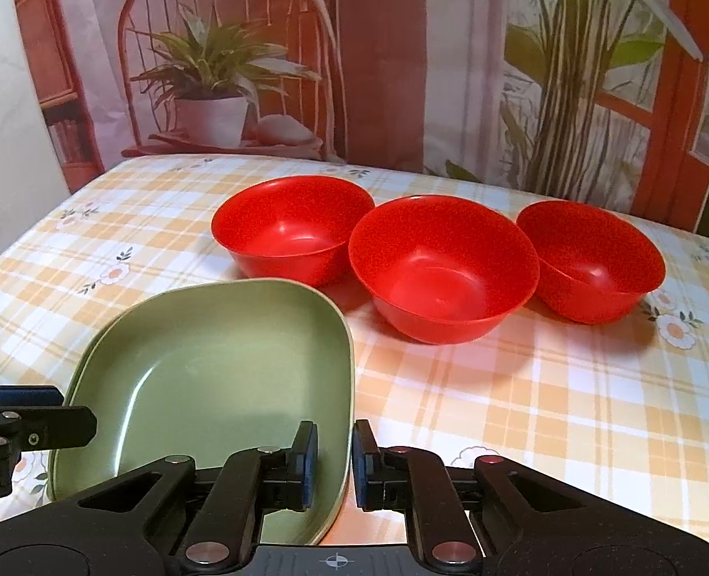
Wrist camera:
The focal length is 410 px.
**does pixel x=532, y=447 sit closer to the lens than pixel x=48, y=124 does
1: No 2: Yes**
2: Yes

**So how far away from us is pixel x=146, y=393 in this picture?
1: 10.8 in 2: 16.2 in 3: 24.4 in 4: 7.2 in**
4: 7.2 in

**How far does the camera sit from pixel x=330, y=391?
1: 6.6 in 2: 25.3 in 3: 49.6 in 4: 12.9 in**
1: 6.6 in

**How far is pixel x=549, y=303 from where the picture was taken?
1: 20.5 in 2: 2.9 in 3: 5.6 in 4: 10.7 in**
4: 10.7 in

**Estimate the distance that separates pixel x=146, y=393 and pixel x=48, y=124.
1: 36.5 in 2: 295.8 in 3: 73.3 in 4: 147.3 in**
1: 36.5 in

